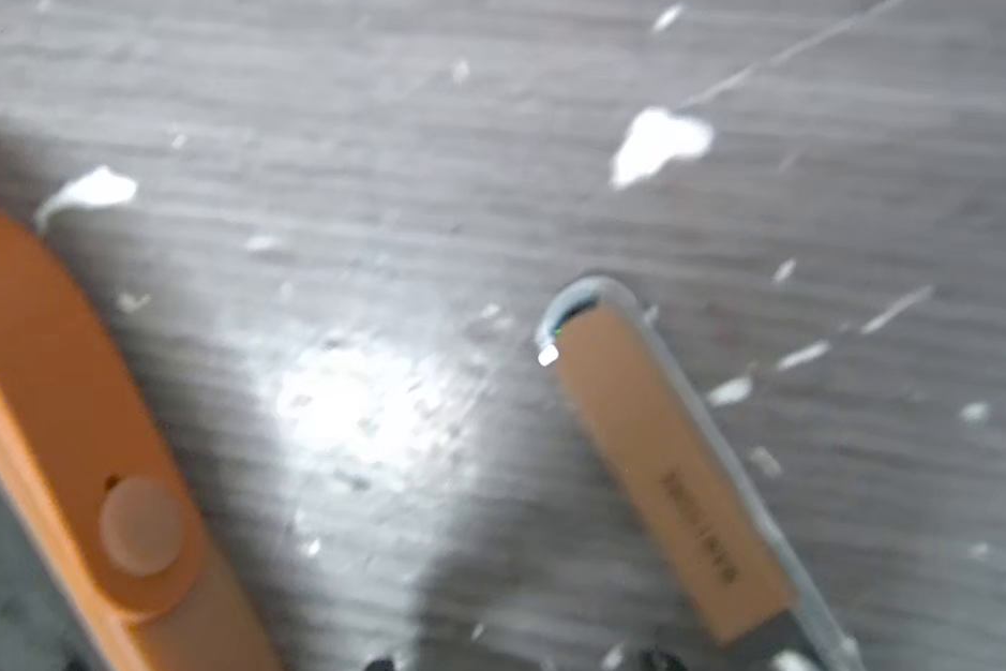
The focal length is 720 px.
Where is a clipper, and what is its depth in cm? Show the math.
Position in the image: (692, 501)
Opposite edges: (661, 554), (758, 494)
Apparent span = √((758 - 661)² + (554 - 494)²) = 114 px
Physical span ≈ 1.4 cm
Depth = focal length × physical span / apparent span = 720 × 1.4 / 114 = 8.8 cm
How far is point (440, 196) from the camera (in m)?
0.086
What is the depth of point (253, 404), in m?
0.098
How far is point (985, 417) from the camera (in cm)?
8.0
